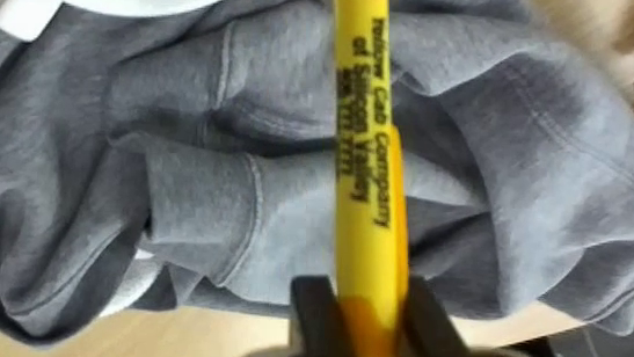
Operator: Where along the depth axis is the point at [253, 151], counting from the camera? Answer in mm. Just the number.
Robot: 369
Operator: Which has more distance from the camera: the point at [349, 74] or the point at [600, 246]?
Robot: point at [600, 246]
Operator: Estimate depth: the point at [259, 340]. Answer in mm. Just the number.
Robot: 642
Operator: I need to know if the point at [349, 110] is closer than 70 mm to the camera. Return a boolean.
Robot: False
